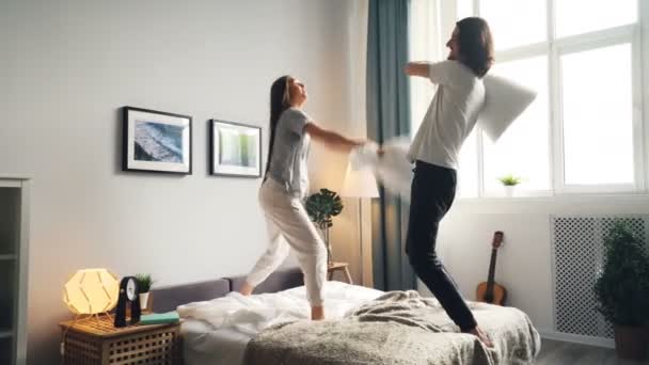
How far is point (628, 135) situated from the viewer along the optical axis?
11.4ft

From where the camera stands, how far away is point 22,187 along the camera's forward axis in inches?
80.7

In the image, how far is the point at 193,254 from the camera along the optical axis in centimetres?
316

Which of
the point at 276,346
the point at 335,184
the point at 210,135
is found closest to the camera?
the point at 276,346

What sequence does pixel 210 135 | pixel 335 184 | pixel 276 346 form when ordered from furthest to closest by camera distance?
pixel 335 184
pixel 210 135
pixel 276 346

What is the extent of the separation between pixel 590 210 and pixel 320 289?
2.09 metres

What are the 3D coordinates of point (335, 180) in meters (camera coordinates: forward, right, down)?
(4.32, 0.10, -0.01)

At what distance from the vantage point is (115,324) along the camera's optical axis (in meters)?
2.20

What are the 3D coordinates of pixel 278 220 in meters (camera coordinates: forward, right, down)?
(2.57, -0.24, 0.19)

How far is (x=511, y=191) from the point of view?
12.4ft

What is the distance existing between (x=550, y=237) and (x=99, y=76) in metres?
3.05

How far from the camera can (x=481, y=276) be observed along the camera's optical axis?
3.84 m

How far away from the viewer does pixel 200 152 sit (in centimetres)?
323

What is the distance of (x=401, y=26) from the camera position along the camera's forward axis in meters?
4.18

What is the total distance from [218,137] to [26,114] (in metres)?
1.15

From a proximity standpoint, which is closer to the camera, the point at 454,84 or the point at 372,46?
the point at 454,84

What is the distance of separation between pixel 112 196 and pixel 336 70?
93.6 inches

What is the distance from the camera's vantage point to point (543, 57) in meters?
3.81

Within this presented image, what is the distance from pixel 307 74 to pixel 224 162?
1.21 m

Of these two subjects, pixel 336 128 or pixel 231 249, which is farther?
pixel 336 128

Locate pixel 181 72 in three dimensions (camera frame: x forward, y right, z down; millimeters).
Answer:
(3158, -885, -686)

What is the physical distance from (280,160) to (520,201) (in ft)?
6.67

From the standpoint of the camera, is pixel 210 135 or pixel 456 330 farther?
pixel 210 135
